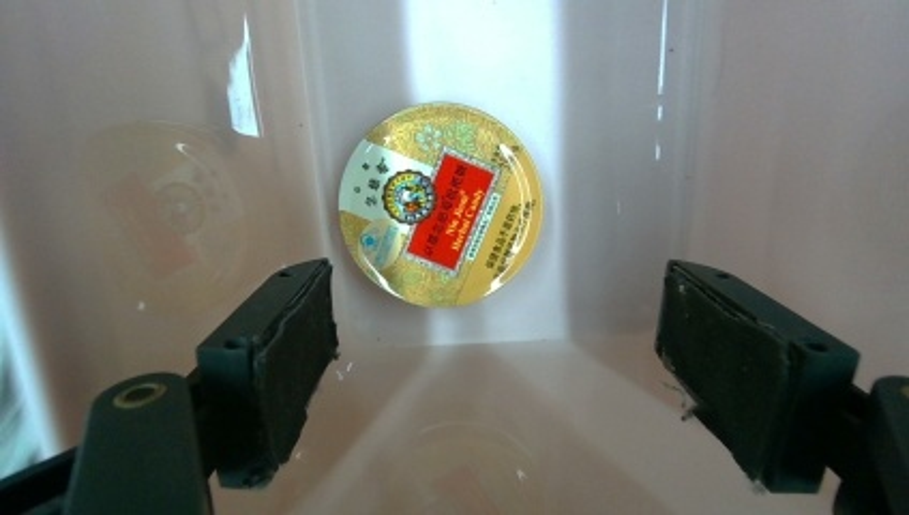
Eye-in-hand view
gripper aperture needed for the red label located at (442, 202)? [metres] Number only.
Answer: 0.014
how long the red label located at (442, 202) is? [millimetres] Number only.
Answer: 35
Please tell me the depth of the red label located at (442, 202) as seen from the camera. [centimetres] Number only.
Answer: 15.4
